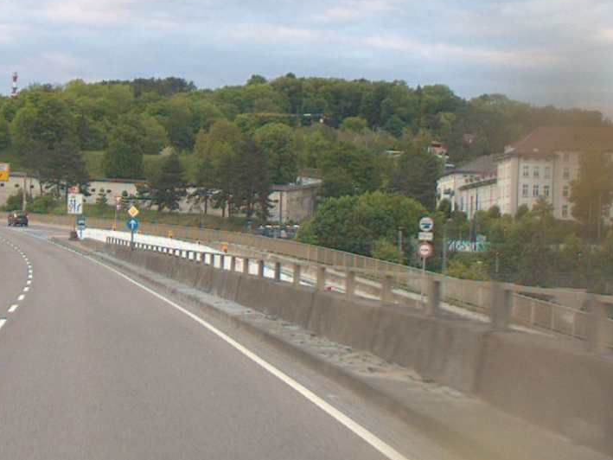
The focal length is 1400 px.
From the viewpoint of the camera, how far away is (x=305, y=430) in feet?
37.8

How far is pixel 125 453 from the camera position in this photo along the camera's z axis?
10064mm

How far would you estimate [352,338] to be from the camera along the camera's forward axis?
18.4 metres

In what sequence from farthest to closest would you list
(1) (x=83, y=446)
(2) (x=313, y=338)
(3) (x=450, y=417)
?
1. (2) (x=313, y=338)
2. (3) (x=450, y=417)
3. (1) (x=83, y=446)

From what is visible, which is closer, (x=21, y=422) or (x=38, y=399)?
(x=21, y=422)

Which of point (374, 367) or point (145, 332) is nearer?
point (374, 367)

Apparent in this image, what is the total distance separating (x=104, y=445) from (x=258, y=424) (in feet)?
5.84

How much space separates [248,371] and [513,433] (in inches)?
268

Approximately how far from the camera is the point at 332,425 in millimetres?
11792

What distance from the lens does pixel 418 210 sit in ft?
201

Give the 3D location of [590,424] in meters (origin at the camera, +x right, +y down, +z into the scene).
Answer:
(1.93, 1.28, 9.89)

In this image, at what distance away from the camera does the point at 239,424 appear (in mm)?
11815

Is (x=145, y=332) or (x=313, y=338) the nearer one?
(x=313, y=338)

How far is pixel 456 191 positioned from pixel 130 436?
5087 centimetres

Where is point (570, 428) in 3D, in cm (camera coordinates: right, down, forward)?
(187, 135, 1029)

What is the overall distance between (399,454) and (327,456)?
54 centimetres

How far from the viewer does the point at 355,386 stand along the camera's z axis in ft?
48.0

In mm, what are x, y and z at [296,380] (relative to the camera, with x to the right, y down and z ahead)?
(-117, 1590, 15510)

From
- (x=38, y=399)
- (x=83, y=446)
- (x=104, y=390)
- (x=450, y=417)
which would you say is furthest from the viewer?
(x=104, y=390)

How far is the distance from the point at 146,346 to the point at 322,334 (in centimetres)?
256

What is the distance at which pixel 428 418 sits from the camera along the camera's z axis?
11.5m

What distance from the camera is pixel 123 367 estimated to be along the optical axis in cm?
1691

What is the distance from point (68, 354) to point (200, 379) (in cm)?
357
